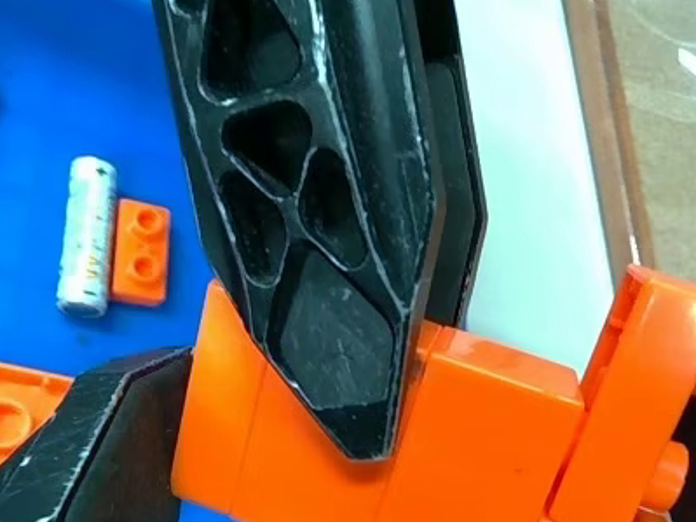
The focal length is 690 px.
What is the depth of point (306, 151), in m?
0.07
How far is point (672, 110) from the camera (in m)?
0.39
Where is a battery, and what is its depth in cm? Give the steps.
Location: (89, 212)
Endpoints: (66, 234), (113, 238)
Size in pixels = sqrt((113 - 66)^2 + (238 - 234)^2) = 47 px
True size: about 1.3 cm
Distance = focal length * true size / size in pixels = 690 * 1.3 / 47 = 19.1 cm
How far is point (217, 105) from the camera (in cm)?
7.0
